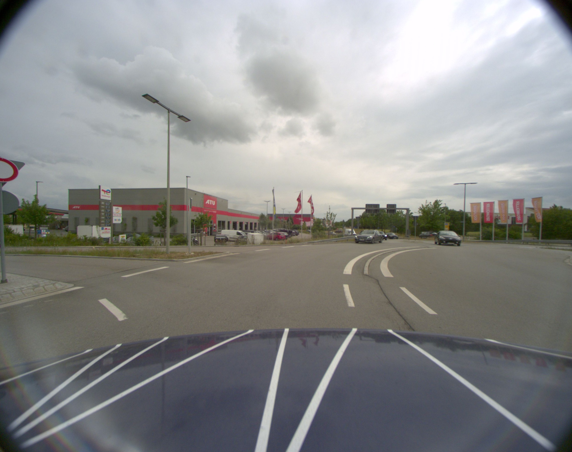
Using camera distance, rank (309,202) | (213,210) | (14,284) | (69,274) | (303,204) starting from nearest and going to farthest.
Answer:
(14,284), (69,274), (303,204), (309,202), (213,210)

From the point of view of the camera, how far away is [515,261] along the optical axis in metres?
10.4

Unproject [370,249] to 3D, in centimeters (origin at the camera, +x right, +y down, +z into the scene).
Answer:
(668, 168, 1612)

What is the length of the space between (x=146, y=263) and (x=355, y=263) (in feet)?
32.0

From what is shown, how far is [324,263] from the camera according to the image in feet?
30.2

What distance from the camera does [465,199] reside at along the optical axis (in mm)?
27226

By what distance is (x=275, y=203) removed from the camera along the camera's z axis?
26.9 metres

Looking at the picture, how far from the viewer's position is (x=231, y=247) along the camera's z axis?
17323mm

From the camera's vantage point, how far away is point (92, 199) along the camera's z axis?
3888 cm

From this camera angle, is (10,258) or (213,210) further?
(213,210)

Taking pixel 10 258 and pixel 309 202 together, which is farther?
pixel 309 202

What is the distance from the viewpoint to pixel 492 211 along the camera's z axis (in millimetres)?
38208

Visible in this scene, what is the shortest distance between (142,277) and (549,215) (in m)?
77.4

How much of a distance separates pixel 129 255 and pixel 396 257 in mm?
15240

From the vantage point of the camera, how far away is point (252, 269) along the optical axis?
7.96 m

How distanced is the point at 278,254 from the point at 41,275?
9.65 meters

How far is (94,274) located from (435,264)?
13.9 metres

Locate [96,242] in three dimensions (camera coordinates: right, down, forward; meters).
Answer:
(-20.83, 1.51, 21.91)

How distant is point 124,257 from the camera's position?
10843 mm

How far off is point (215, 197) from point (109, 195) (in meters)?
25.0

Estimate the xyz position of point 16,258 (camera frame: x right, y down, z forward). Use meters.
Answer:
(-16.24, 1.83, 12.04)

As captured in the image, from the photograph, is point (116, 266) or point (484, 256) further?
point (484, 256)

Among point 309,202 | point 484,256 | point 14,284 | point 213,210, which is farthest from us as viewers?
point 213,210
